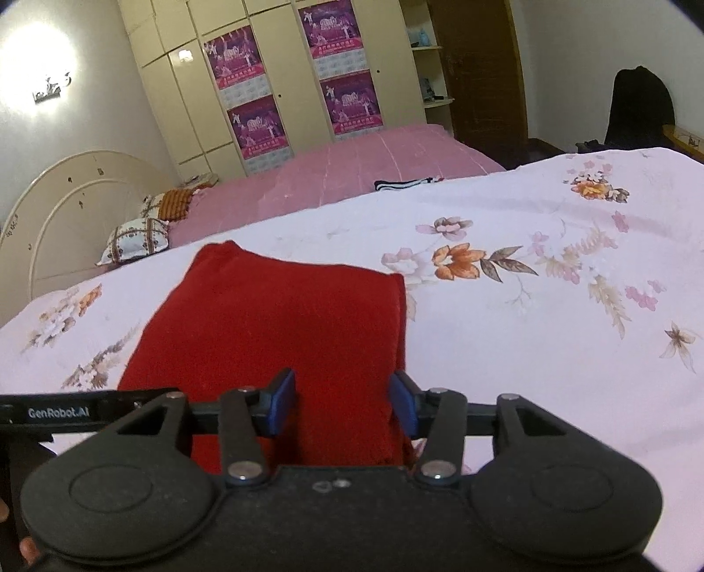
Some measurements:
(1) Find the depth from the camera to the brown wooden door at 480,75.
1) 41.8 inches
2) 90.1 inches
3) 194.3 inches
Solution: 2
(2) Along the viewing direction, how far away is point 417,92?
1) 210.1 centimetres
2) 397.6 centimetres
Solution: 1
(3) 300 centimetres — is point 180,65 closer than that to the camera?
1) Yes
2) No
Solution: 1
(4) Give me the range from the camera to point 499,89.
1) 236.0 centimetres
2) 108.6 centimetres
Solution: 1
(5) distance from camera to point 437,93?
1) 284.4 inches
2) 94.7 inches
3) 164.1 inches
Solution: 2
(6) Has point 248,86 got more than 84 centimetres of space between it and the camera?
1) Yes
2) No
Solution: 1
